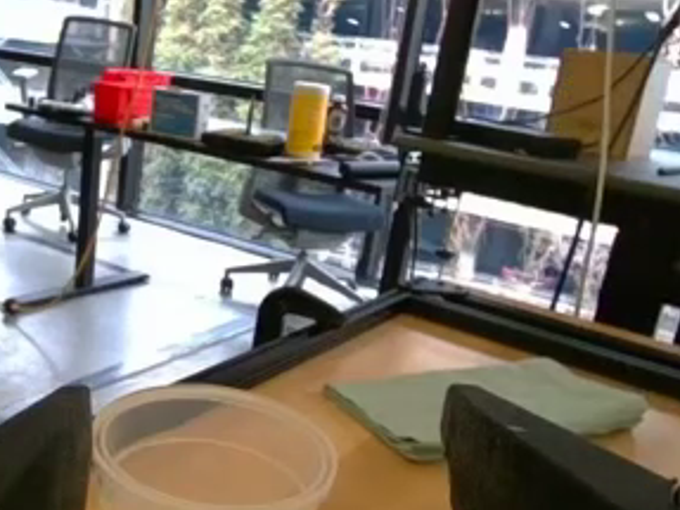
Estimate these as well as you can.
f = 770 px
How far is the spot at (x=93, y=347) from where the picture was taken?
2.56 metres.
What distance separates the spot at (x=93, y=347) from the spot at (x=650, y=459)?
2.24 metres.
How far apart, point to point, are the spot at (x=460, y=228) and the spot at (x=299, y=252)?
0.67 metres.
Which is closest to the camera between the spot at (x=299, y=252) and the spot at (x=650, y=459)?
The spot at (x=650, y=459).
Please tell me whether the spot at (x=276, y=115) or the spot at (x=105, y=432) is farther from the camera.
The spot at (x=276, y=115).
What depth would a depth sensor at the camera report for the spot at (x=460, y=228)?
3.23 metres.
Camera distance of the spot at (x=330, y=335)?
0.71 metres.
